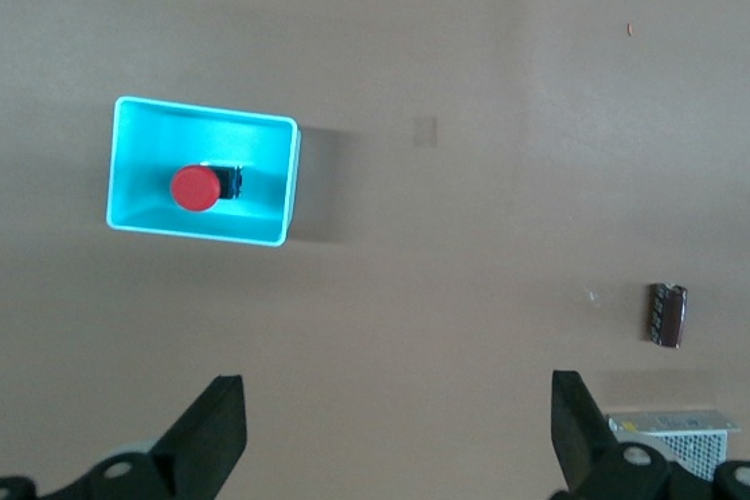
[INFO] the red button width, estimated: 3.8 centimeters
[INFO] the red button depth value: 41.8 centimeters
